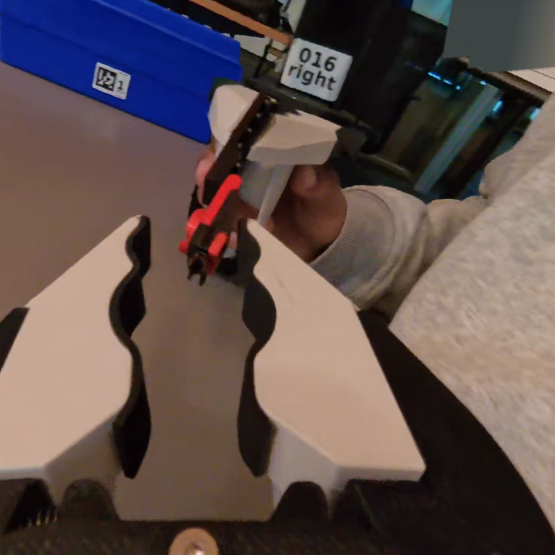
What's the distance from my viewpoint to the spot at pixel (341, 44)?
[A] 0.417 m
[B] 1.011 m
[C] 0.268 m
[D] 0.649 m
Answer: C
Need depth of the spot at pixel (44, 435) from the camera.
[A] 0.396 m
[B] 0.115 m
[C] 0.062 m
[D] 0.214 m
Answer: C
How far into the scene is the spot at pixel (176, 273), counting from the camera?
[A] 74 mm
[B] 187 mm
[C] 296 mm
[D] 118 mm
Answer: C
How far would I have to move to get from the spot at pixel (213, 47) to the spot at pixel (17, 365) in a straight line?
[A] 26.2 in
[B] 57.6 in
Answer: A
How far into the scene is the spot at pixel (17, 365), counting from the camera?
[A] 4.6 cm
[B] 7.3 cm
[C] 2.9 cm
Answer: B
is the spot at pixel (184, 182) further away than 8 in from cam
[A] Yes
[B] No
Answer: A
